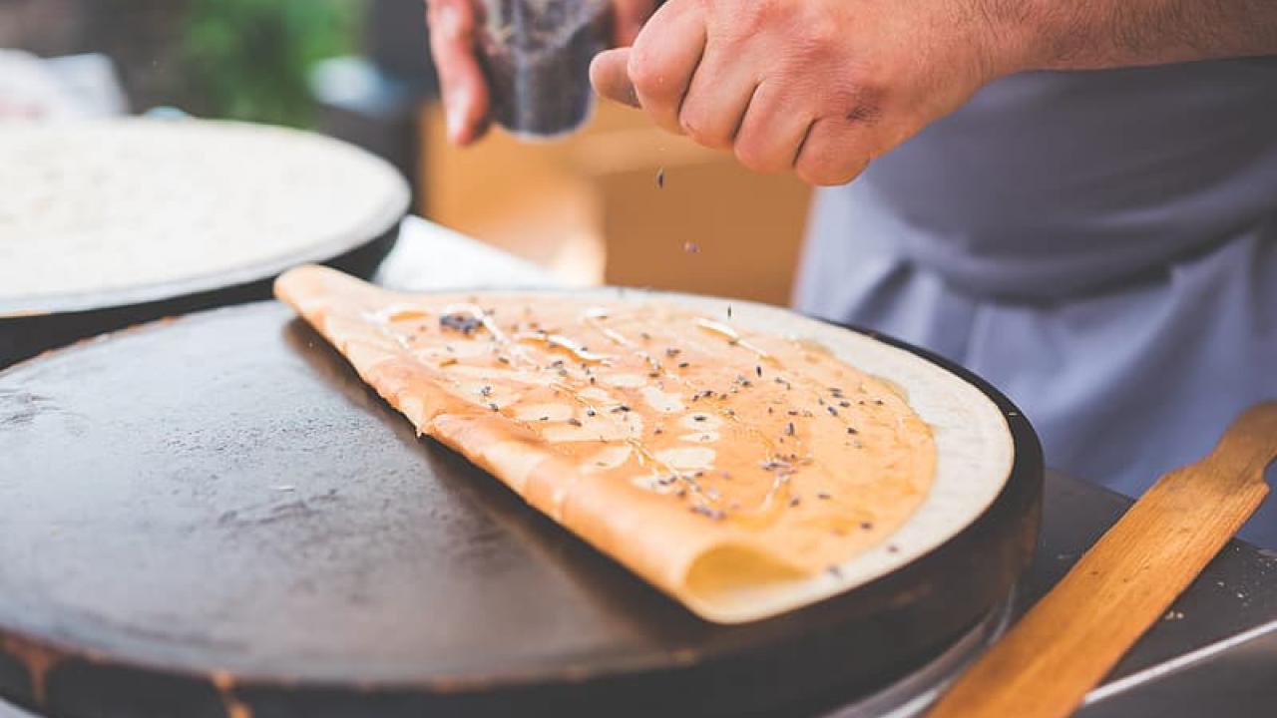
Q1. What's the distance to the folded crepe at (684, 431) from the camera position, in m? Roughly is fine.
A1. The depth is 0.84m.

